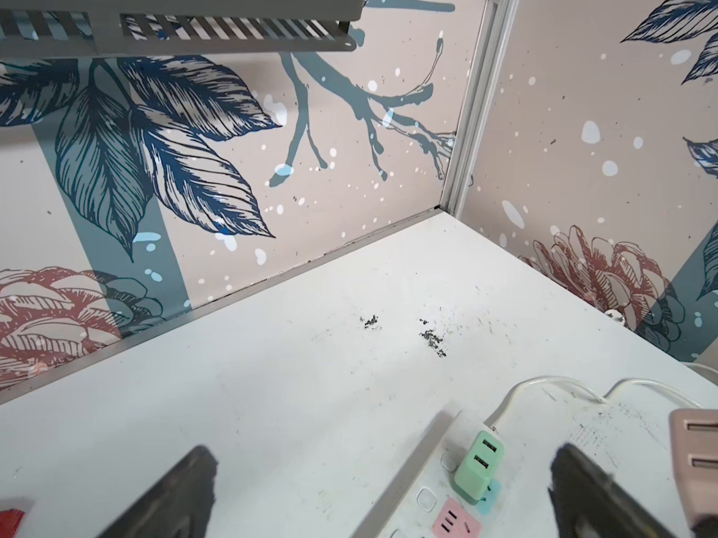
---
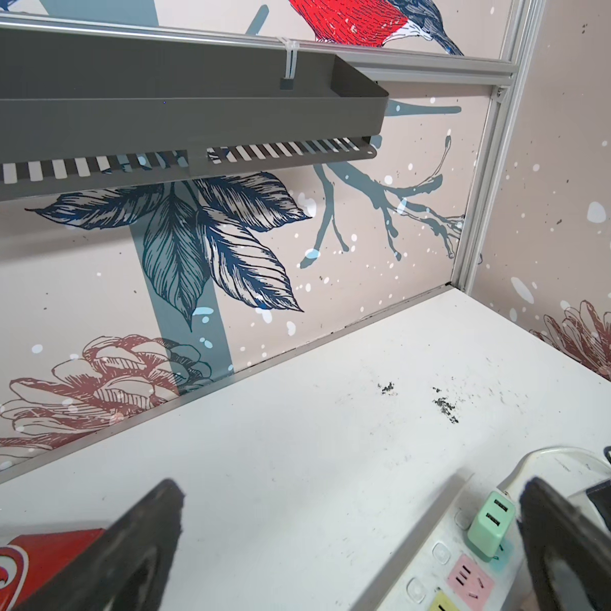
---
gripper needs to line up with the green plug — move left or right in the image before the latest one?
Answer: right
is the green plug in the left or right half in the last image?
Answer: right
